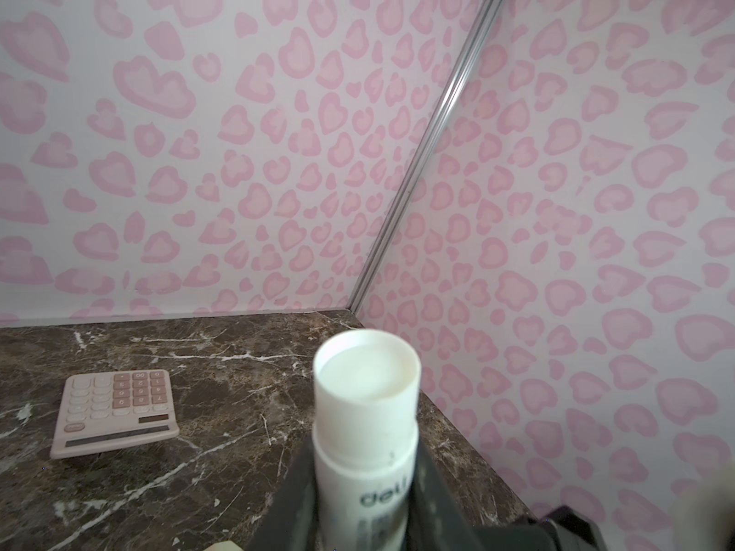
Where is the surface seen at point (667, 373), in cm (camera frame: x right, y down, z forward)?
(51.2, 15.6, 53.8)

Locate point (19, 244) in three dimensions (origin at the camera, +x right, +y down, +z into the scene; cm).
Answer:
(-50.3, -4.1, 43.5)

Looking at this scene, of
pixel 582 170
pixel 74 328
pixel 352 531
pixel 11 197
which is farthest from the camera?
pixel 582 170

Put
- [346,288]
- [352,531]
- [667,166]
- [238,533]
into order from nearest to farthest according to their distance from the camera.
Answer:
[352,531]
[238,533]
[667,166]
[346,288]

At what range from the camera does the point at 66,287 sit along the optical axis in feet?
1.62

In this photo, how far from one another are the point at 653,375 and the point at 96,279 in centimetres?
97.6

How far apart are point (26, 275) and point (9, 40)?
294mm

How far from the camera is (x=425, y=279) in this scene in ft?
2.80

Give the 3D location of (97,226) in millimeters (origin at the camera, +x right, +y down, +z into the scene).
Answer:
(-431, -73, 483)

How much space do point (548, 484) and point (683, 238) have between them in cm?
49.9

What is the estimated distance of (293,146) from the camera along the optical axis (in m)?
0.63

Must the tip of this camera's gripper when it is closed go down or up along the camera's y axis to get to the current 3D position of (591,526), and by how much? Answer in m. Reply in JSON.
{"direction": "down", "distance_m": 0.046}

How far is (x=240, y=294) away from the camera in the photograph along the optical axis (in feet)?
2.35

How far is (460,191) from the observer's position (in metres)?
0.80

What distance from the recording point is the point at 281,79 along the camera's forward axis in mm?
554

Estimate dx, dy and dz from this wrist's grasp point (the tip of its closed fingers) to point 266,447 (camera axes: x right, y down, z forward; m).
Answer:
(-0.151, 0.194, 0.372)

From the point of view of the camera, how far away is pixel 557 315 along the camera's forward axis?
2.129 ft

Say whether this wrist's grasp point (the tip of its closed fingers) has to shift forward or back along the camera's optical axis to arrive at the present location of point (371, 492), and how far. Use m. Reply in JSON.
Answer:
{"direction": "back", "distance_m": 0.028}

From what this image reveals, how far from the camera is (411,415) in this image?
0.07 metres

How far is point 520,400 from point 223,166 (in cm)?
75.9

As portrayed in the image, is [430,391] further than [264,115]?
Yes

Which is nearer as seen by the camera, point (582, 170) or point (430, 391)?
point (582, 170)

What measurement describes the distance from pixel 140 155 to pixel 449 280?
2.245ft

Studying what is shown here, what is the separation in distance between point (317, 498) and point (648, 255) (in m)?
0.71

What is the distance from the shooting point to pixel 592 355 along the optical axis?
60.7cm

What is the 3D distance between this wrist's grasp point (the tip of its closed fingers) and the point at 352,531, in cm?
2.4

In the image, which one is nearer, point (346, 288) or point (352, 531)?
point (352, 531)
